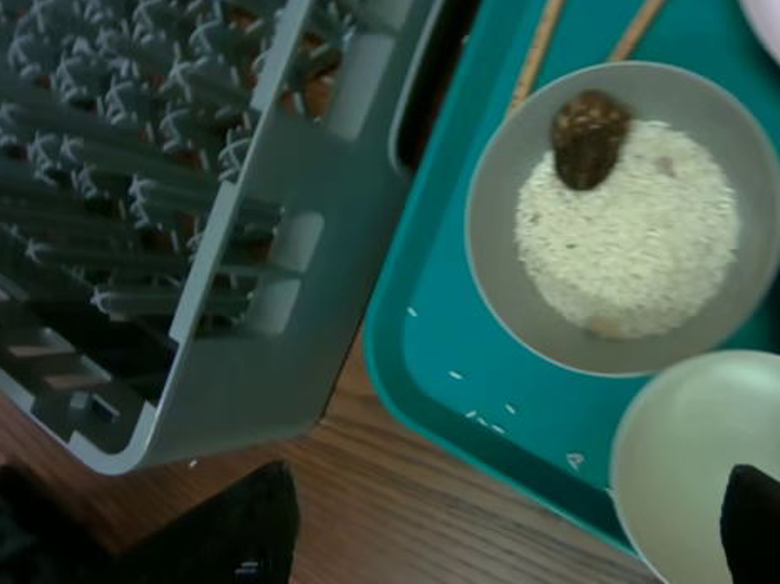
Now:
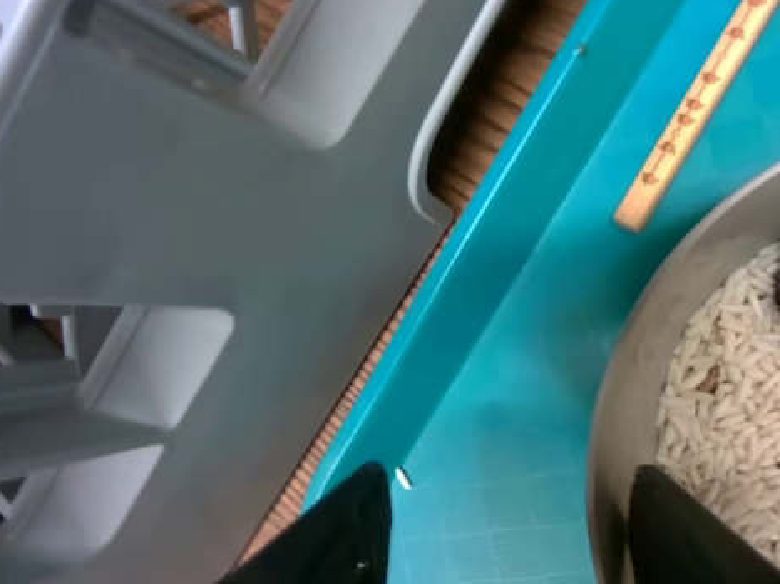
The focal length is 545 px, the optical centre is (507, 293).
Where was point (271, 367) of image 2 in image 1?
[340, 248]
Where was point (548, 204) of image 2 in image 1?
[458, 158]
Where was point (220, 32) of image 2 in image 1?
[288, 107]
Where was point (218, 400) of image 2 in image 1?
[319, 261]
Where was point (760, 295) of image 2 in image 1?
[549, 174]
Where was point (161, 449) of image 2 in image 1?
[299, 281]
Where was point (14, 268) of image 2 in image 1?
[261, 185]
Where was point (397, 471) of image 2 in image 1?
[409, 308]
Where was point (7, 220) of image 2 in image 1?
[260, 168]
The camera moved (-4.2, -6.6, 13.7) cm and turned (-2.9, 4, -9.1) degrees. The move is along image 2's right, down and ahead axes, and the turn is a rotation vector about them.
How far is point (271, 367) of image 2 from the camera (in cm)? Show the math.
Match in image 1: (340, 248)
Lens distortion: small
Without the rotation = (340, 248) rotated by (2.9, -4, 9.1) degrees = (308, 189)
Parallax in y = 189 − 367 = -178 px
Pixels from centre = 189 − 293 = -104 px
Depth = (focal length × move down − pixels from centre × move ahead) ÷ parallax = (545 × (-6.6) − (-104) × 13.7) ÷ (-178) = (-3597 − (-1424.8)) ÷ (-178) = -2172.2 ÷ (-178) = 12.2 cm
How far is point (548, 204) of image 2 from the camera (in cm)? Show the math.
Match in image 1: (458, 158)
Lens distortion: small
Without the rotation = (458, 158) rotated by (2.9, -4, 9.1) degrees = (443, 118)
Parallax in x = 443 − 548 = -105 px
Pixels from centre = 443 − 507 = -64 px
Depth = (focal length × move right − pixels from centre × move ahead) ÷ parallax = (545 × (-4.2) − (-64) × 13.7) ÷ (-105) = (-2289 − (-876.8)) ÷ (-105) = -1412.2 ÷ (-105) = 13.4 cm
